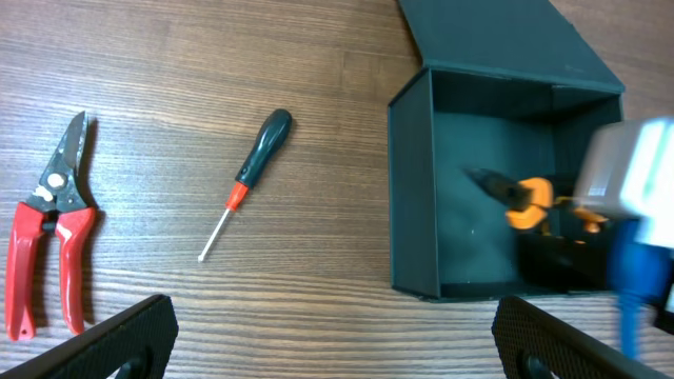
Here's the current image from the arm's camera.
fingertip-to-dark-handled screwdriver at (275, 130) lateral offset: left by 53mm
the lid at (488, 37) z-depth: 308mm
the lid at (488, 37) L/R of the jaws: right
